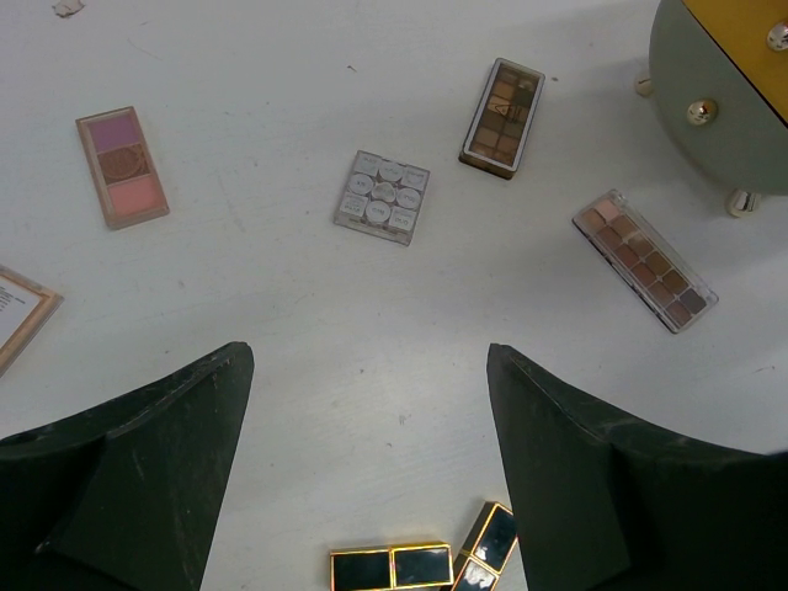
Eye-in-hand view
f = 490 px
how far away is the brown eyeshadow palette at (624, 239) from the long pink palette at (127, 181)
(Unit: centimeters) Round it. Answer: 42 cm
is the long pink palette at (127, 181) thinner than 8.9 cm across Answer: yes
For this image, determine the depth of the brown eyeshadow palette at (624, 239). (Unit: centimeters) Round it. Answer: 42 cm
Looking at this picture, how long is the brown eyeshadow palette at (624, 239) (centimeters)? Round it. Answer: 13 cm
